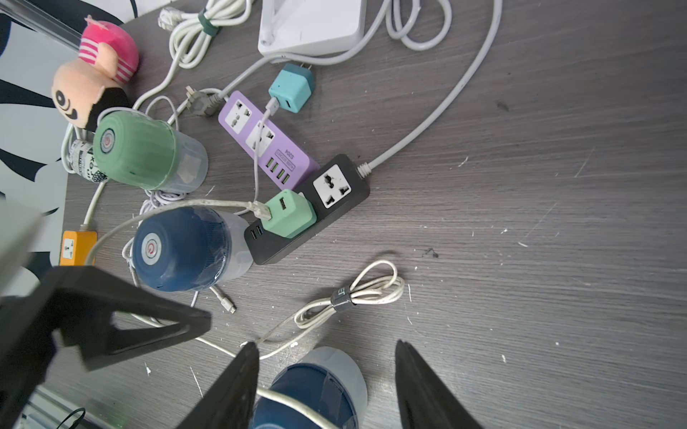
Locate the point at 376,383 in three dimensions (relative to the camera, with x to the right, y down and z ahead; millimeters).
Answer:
(49, 167, 258)

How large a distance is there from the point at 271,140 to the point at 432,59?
200 mm

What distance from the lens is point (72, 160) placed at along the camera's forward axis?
45.7cm

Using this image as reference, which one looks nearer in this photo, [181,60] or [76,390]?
[181,60]

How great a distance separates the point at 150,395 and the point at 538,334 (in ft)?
1.758

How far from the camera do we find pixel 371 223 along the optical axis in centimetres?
27.4

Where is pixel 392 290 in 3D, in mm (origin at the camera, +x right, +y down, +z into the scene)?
(65, 73, 254)

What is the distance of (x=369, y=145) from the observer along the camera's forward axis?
28.3 cm

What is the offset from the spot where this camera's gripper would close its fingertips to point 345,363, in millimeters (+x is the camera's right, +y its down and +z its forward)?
(15, 93, 158)

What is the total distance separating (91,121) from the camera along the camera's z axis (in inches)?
15.75

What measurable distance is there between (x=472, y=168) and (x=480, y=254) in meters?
0.079

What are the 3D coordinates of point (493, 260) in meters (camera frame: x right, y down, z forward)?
(0.153, 0.039, 0.225)

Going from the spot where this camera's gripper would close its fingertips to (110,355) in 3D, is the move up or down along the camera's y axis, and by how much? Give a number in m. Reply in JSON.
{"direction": "down", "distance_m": 0.032}

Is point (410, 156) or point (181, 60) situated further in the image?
point (181, 60)

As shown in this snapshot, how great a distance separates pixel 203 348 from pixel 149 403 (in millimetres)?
152

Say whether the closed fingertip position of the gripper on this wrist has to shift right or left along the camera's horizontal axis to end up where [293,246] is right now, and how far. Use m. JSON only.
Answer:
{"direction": "left", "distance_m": 0.041}

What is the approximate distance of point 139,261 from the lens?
221 mm

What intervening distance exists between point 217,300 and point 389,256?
258 mm

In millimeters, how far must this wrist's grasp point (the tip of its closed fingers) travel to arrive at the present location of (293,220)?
141

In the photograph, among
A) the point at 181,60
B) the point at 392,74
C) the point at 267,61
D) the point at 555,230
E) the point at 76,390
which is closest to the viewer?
the point at 555,230

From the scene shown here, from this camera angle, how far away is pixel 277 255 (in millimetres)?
261

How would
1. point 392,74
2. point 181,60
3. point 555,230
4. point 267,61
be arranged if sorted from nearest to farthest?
1. point 555,230
2. point 392,74
3. point 267,61
4. point 181,60

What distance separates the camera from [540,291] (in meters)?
0.211

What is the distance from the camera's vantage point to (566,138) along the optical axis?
21.1 centimetres

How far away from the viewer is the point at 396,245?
262mm

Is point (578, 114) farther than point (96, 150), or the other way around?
point (96, 150)

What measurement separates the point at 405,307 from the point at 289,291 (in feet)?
0.469
